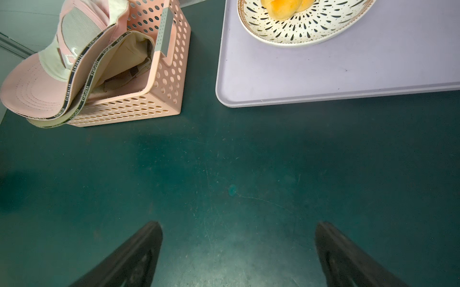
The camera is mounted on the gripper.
[request] State the distance between the gripper fingertips and the perforated pink basket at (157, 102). (Unit: cm) Digits only.
[reply] 22.8
